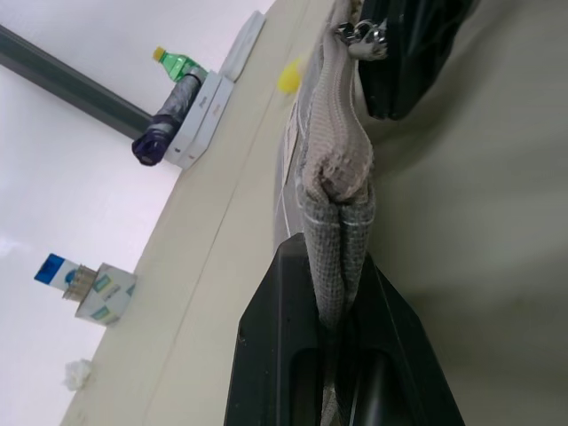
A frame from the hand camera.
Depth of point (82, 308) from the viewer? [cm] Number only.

53.3

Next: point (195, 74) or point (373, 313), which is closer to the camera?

point (373, 313)

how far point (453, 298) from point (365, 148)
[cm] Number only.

6.6

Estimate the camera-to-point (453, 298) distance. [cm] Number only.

10.3

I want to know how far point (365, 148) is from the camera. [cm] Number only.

6.0

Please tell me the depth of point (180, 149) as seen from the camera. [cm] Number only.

60.4

